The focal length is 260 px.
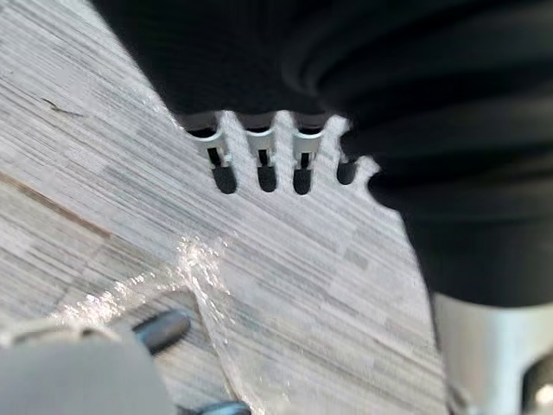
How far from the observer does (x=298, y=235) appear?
0.562 m

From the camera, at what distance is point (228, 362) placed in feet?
1.629

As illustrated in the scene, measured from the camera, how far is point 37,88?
1.508ft

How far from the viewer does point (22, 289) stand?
0.425 metres

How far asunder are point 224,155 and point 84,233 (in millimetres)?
448

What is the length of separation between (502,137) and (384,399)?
0.693 meters

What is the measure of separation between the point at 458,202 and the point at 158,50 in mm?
85

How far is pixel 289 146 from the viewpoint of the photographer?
1.868ft

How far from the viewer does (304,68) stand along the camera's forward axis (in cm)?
6.6

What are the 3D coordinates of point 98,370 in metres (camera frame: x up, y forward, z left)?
(-0.125, 0.210, 0.149)

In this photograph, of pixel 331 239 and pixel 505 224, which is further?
pixel 331 239

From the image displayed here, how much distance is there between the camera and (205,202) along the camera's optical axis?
1.694 ft

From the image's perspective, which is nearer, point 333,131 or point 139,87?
point 139,87

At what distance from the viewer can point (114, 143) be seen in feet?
1.587

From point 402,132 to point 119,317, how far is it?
543mm

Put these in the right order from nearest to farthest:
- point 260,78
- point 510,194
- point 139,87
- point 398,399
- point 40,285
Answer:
point 510,194
point 260,78
point 40,285
point 139,87
point 398,399

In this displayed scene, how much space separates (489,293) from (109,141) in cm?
58.1

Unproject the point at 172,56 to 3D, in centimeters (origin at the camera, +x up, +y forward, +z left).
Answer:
(4.5, 7.4, 3.1)

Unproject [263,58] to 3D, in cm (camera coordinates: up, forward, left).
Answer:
(4.3, 7.1, 0.6)

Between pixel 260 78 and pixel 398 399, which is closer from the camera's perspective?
pixel 260 78

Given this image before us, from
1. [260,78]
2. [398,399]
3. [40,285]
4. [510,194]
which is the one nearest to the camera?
[510,194]

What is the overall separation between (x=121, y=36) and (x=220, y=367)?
0.543m

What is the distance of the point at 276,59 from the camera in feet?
0.229
